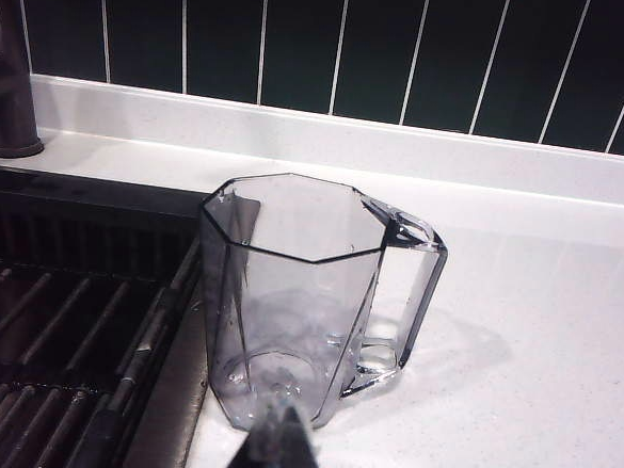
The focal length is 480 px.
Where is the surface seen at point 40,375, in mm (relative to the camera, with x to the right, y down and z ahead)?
(-175, 92, 321)

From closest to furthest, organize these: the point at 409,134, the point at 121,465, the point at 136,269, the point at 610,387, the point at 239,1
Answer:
the point at 121,465, the point at 610,387, the point at 136,269, the point at 239,1, the point at 409,134

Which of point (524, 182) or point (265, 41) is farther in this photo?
point (524, 182)

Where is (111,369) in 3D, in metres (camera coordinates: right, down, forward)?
(-0.135, 0.091, 0.334)

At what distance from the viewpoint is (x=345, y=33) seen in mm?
480

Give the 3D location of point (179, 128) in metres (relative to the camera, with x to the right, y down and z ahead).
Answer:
(-0.140, -0.112, 0.517)

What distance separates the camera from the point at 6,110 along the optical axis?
1.419 ft

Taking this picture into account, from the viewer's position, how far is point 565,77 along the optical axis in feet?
1.616

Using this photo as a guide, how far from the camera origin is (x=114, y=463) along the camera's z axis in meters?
0.208

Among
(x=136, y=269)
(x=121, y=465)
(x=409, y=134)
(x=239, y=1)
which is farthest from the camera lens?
(x=409, y=134)

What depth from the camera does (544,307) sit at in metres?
0.346

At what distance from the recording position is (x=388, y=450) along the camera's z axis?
226 millimetres

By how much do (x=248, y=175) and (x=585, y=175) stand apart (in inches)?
14.50

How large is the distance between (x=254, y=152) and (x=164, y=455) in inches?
14.60

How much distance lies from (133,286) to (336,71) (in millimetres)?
287

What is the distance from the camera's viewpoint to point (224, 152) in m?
0.529

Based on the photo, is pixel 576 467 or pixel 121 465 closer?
pixel 121 465

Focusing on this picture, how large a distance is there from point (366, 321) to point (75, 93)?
1.425 feet

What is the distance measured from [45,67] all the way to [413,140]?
0.389 m

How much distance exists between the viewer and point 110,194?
40.1 cm

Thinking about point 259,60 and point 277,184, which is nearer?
point 277,184

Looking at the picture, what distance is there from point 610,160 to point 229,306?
0.499 m

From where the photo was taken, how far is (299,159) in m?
0.530
